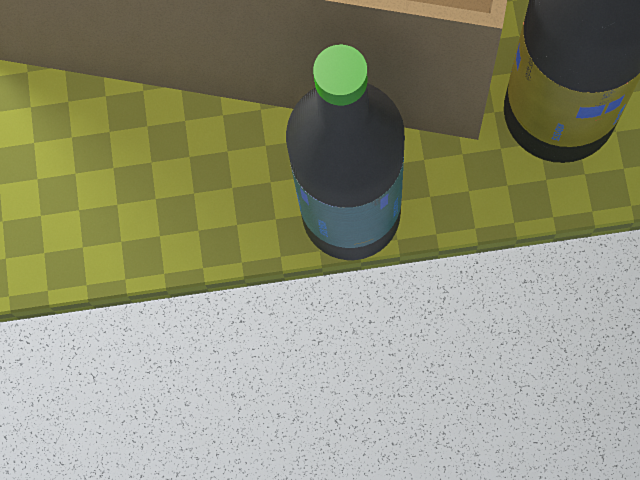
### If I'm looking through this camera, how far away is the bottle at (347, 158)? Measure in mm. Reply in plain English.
It's about 853 millimetres away.

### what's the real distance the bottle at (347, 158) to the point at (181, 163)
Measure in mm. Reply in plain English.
Straight line: 262 millimetres.

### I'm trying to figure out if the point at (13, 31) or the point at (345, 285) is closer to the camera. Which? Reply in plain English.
The point at (13, 31) is nearer the lens.

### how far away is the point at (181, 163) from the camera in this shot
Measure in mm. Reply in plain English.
Looks like 1084 millimetres.

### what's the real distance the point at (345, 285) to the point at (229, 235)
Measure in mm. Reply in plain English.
Around 952 millimetres.

